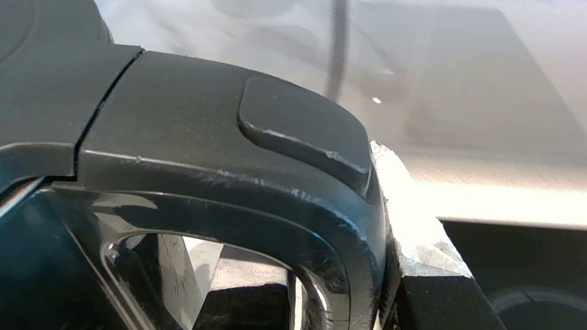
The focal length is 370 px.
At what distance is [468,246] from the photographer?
1.303 feet

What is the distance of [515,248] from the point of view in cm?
39.8

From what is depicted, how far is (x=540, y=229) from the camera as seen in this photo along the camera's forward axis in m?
0.416

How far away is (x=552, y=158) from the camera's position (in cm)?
44.2

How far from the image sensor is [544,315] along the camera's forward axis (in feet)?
1.135

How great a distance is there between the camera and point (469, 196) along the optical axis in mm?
448

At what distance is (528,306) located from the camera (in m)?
0.352

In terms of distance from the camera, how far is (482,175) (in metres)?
0.450

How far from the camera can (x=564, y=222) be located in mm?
424
